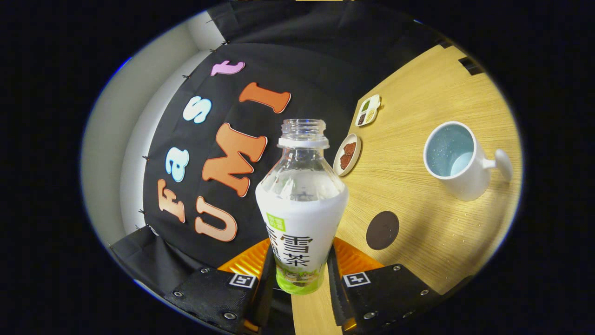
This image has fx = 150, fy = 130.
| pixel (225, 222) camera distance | 75.6 cm |
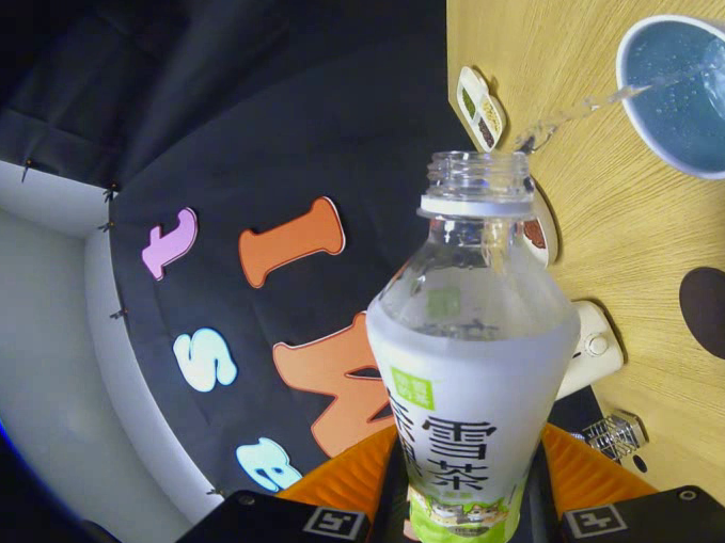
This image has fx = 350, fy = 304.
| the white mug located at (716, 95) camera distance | 9.0 cm |
